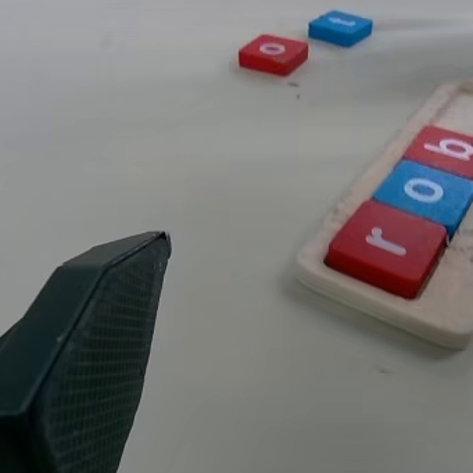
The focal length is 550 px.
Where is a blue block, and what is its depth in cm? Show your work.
Position in the image: (436, 196)
Edges: (389, 174), (466, 210)
Size in pixels = sqrt((466 - 389)^2 + (210 - 174)^2) = 85 px
Actual size ≈ 3.3 cm
Depth = focal length * actual size / size in pixels = 550 * 3.3 / 85 = 21.4 cm
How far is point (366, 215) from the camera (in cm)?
19.5
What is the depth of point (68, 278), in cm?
7.4
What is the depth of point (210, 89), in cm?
28.9
